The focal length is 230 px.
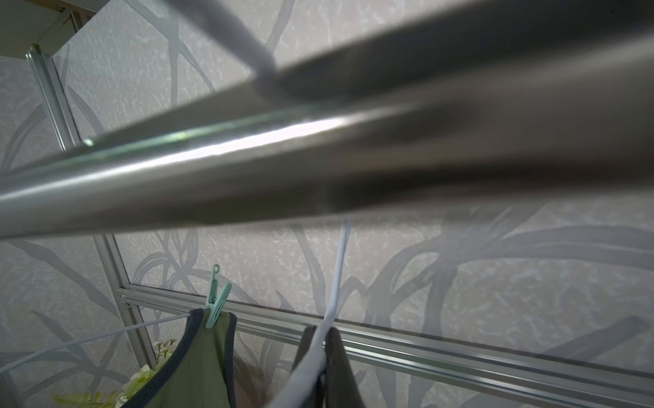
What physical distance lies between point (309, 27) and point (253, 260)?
1.127 ft

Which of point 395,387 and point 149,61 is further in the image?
point 149,61

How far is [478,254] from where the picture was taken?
258 millimetres

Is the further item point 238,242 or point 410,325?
point 238,242

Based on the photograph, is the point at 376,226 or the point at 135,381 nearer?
the point at 376,226

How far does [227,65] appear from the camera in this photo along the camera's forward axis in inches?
13.29

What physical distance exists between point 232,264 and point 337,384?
0.42 metres

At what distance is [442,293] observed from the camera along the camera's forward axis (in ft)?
0.94

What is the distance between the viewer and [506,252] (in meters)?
0.25

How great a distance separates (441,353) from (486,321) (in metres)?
0.07

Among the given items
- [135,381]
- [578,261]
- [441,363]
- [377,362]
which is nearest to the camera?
[578,261]

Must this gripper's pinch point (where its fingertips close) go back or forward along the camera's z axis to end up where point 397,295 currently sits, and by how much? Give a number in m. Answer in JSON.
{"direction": "forward", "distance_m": 0.217}

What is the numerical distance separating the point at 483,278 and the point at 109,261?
80.9cm

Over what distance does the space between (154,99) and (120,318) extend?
56.9cm

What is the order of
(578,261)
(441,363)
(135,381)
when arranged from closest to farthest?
(578,261)
(441,363)
(135,381)

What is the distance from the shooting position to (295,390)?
0.06m

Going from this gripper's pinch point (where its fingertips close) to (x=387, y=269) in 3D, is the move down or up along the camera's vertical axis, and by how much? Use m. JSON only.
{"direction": "down", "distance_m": 0.030}

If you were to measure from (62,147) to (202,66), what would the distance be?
46.2cm

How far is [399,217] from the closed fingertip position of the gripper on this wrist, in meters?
0.22

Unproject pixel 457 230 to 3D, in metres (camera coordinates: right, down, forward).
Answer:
(0.158, 0.026, 0.261)

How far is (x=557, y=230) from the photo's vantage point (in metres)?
0.22

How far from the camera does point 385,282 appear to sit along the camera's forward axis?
1.035 ft

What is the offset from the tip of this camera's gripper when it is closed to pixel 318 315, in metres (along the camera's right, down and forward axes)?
(-0.003, 0.120, 0.287)

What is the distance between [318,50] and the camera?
0.28 metres

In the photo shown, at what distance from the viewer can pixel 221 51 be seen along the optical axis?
337 millimetres

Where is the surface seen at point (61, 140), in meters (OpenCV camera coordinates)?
(-0.600, -0.143, 0.534)

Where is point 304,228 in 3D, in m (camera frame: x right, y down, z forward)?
(-0.024, 0.033, 0.351)
